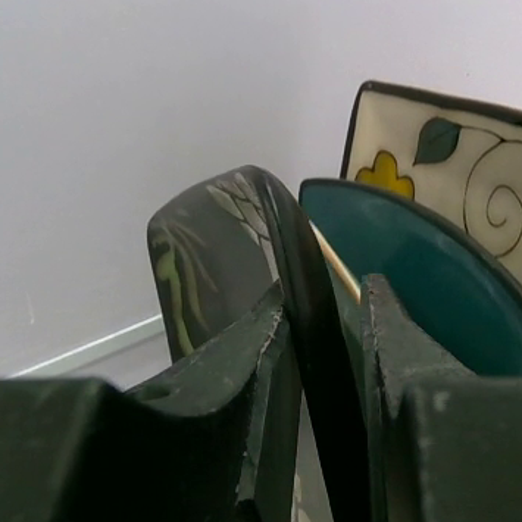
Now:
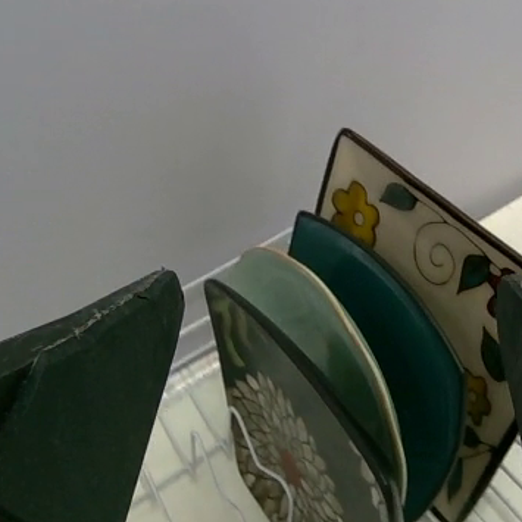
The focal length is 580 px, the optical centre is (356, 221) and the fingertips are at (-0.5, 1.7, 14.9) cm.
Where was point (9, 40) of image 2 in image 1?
out of view
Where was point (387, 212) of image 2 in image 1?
[424, 176]
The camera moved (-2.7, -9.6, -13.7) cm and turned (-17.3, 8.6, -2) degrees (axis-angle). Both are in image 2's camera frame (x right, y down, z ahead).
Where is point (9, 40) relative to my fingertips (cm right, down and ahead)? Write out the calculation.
Match in image 1: out of view, so can't triangulate
Estimated depth ≈ 27.7 cm
Right of the camera ≈ -16.8 cm
Down from the camera ≈ -8.8 cm
From the fingertips = (right, down, depth) - fingertips = (-16.8, -8.8, 27.7) - (-0.5, 1.7, 14.9) = (-16.3, -10.5, 12.8) cm
Between the fingers? no
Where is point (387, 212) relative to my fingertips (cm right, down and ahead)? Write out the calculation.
Match in image 1: (424, 176)
Lens distortion: small
Corrected for the turn = (424, 176) rotated by (17.3, -8.6, 2) degrees = (343, -8)
Shift in y = -8 - 212 = -220 px
Pixels from centre = -8 - 221 = -229 px
Depth = (focal length × move down - pixels from centre × move ahead) / shift = (580 × (-9.6) - (-229) × (-13.7)) / (-220) = (-5568 - 3137.3) / (-220) = -8705.3 / (-220) = 39.6 cm
Right of the camera = (x - centre x) × depth / focal length = (387 - 356) × 39.6 / 580 = 2.1 cm
Down from the camera = (y - centre y) × depth / focal length = (212 - 221) × 39.6 / 580 = -0.6 cm
From the fingertips = (right, down, depth) - fingertips = (2.1, -0.6, 39.6) - (-0.5, 1.7, 14.9) = (2.6, -2.3, 24.7) cm
Between the fingers? no
